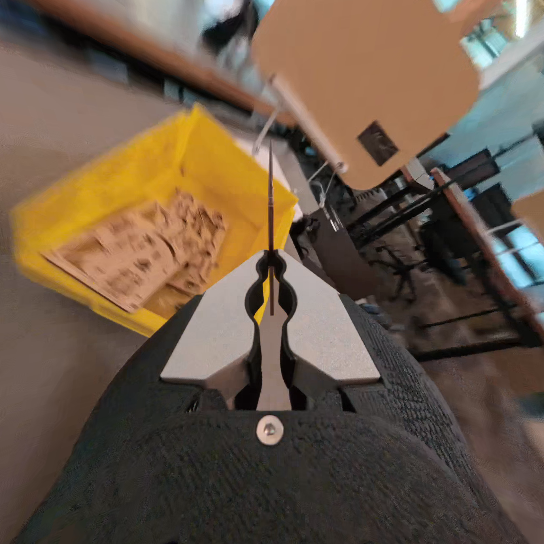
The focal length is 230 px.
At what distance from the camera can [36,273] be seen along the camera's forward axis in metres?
0.199

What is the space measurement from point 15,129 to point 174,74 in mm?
318

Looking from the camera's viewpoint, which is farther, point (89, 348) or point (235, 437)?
point (89, 348)

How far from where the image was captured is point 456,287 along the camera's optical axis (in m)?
3.163

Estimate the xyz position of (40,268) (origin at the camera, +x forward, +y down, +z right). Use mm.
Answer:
(198, -3, -201)

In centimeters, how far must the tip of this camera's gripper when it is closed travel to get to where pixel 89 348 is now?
22.5

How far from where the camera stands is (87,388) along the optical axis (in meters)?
0.222

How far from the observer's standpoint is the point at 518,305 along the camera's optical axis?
1163 mm

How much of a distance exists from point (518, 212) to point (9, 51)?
1.721 metres

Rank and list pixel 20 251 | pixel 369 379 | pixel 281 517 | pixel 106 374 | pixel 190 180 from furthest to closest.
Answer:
pixel 190 180
pixel 106 374
pixel 20 251
pixel 369 379
pixel 281 517

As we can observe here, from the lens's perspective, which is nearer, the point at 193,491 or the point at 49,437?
the point at 193,491

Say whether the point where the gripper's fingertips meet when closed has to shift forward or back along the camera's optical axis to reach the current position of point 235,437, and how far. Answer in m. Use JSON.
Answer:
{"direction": "back", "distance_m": 0.104}

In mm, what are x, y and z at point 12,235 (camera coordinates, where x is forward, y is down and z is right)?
(236, -38, -269)

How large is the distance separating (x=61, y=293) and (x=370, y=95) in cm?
52.2

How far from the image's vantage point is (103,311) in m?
0.224

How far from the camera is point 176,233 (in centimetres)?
32.7

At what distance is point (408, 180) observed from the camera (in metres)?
1.422

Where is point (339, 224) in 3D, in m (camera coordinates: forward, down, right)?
(0.574, -0.119, 0.171)

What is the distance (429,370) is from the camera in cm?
203.4

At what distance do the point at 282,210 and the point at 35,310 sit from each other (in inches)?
13.93

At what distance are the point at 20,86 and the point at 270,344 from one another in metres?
0.494

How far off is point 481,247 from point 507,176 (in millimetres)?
2414

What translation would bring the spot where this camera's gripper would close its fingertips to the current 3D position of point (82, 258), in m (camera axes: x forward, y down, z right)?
(0.068, 0.001, -0.184)

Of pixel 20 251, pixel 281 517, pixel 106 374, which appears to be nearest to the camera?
pixel 281 517

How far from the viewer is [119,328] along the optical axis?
259mm

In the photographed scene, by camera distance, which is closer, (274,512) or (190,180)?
(274,512)

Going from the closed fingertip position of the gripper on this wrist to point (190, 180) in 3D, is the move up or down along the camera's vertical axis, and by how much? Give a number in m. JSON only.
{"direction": "up", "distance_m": 0.149}
